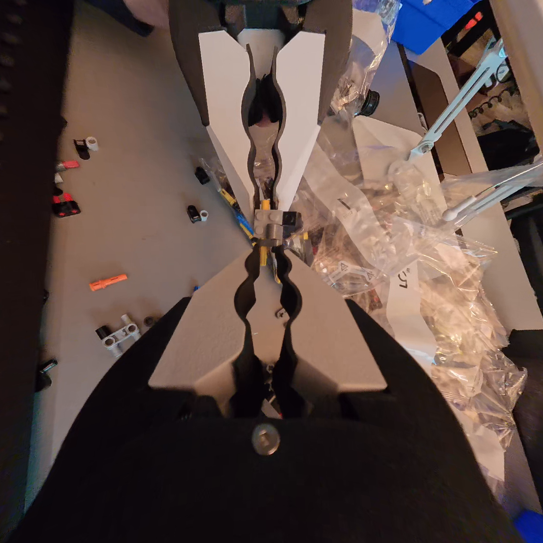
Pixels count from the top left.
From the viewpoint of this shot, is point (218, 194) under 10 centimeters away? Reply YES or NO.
NO

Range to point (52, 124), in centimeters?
about 18.3 centimeters

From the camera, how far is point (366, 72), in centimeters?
about 32.4 centimeters

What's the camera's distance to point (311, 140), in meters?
about 0.135 meters

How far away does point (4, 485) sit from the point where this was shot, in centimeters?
about 12.4 centimeters

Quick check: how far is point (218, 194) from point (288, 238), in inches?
about 3.3 inches

